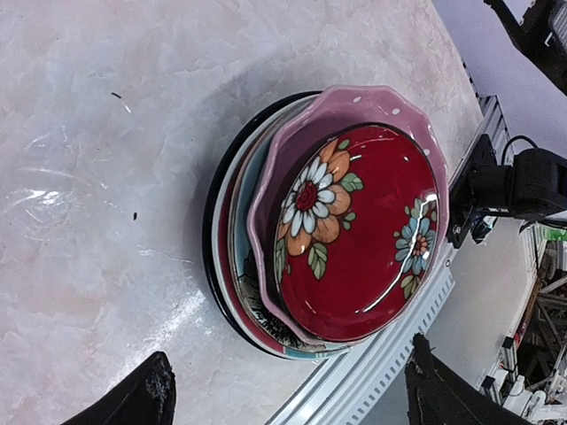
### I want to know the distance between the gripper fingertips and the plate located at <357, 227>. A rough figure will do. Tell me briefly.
My estimate: 14 cm.

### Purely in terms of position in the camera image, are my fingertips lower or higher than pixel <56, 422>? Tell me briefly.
In the camera image, the fingertips appear higher than pixel <56, 422>.

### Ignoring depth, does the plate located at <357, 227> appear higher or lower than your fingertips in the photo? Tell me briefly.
The plate located at <357, 227> is higher in the photo.

